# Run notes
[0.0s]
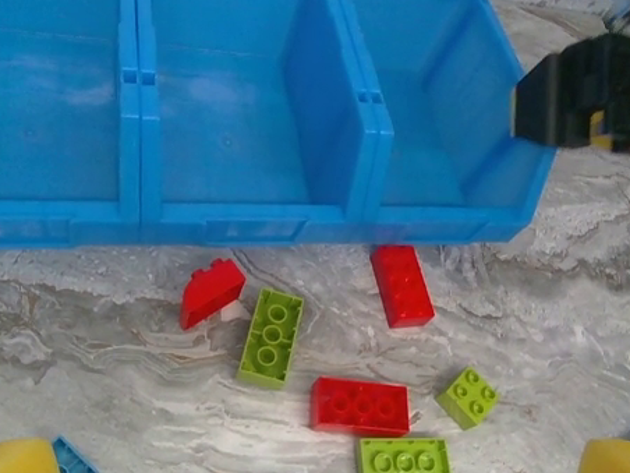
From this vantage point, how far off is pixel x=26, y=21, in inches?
around 17.9 in
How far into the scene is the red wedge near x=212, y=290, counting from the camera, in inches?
around 14.2 in
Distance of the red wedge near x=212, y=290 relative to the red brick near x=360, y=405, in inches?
around 4.9 in
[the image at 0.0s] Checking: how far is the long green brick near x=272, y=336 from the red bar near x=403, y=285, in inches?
around 4.5 in
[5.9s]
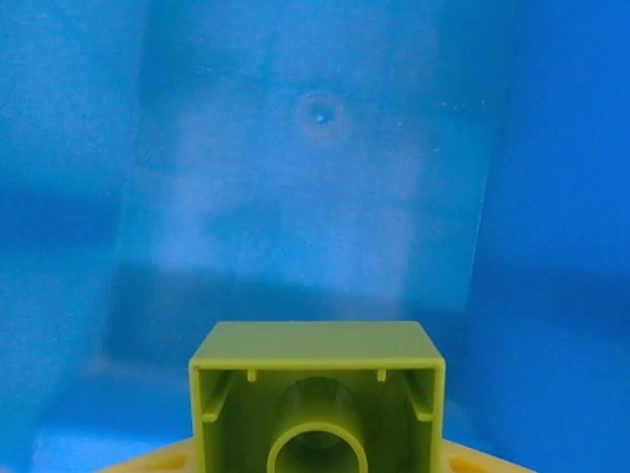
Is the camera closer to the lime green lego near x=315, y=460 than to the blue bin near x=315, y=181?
yep
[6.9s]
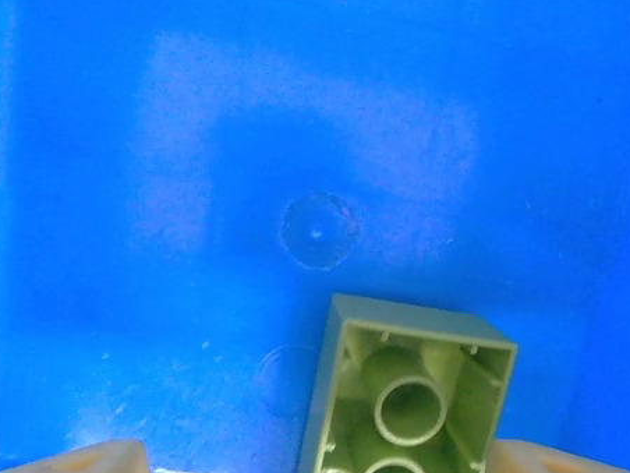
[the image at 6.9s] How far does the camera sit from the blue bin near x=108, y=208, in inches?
around 4.3 in
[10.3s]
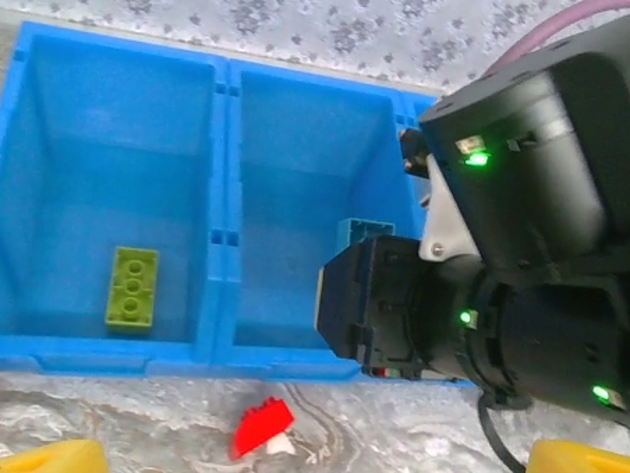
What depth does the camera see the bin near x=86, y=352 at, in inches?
around 13.6 in
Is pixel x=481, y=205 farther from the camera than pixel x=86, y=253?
nope
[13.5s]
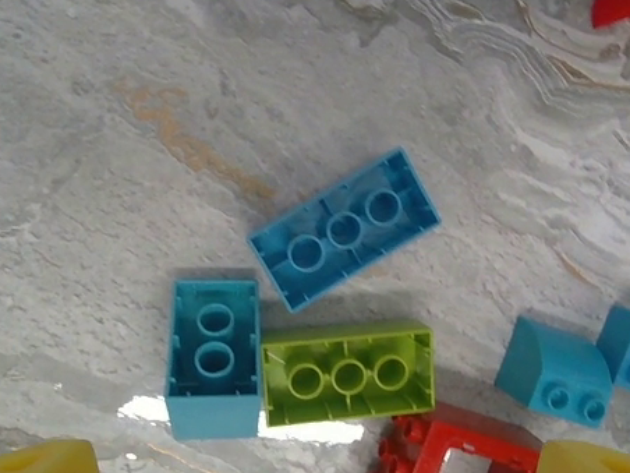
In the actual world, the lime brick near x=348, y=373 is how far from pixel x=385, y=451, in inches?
around 1.5 in
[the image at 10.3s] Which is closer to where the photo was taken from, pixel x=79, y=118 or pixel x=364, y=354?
pixel x=364, y=354
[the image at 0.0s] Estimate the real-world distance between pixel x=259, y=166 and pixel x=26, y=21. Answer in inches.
around 8.9 in
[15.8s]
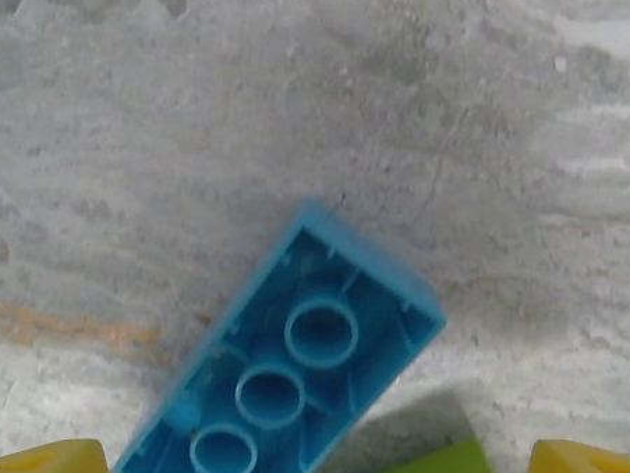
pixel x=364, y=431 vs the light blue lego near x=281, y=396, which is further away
pixel x=364, y=431
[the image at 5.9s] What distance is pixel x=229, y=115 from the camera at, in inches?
around 7.4 in
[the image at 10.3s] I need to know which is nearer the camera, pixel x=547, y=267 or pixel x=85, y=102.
pixel x=547, y=267
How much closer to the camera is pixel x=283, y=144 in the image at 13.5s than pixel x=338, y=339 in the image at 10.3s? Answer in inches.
2.5 in
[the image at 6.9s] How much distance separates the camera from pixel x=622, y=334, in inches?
around 4.4 in
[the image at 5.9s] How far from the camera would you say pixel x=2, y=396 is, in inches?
around 4.4 in
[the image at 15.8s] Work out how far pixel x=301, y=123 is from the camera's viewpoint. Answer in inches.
around 4.3 in
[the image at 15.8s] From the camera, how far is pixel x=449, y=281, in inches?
around 4.6 in
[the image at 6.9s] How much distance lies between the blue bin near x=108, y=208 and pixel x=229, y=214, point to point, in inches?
around 1.0 in
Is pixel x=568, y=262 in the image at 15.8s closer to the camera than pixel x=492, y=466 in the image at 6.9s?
nope
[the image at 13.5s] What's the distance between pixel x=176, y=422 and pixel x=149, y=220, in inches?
around 2.9 in
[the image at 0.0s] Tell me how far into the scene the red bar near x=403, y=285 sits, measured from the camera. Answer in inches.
around 16.6 in
